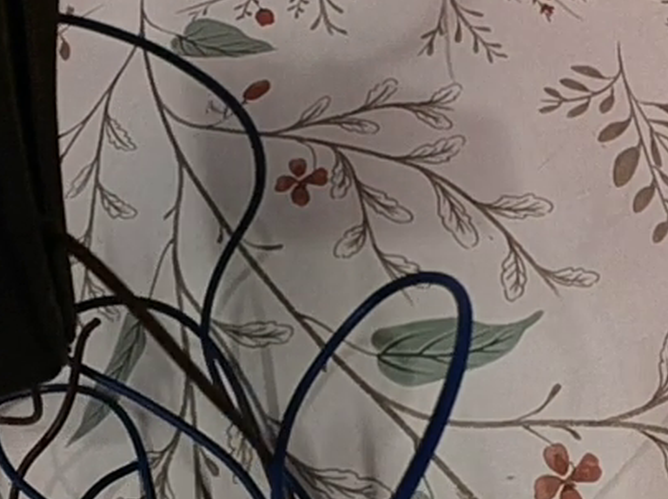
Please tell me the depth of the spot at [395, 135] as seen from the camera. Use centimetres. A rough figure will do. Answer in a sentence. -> The camera sees the spot at [395, 135] at a depth of 13 cm.
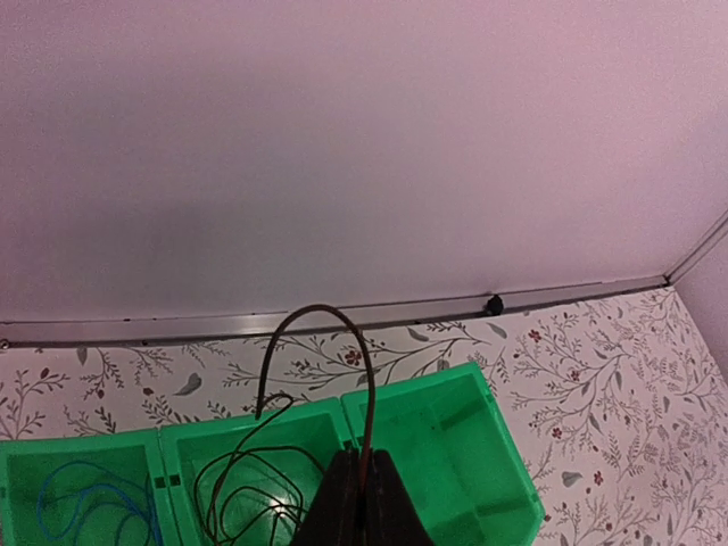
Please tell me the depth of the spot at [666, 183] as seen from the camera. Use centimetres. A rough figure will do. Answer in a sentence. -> The camera sees the spot at [666, 183] at a depth of 38 cm.
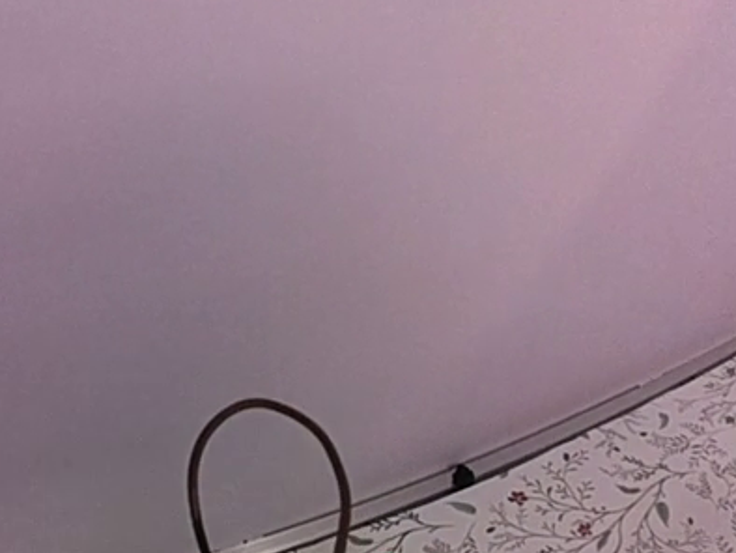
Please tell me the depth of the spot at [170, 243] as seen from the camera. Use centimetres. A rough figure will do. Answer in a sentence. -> The camera sees the spot at [170, 243] at a depth of 39 cm.
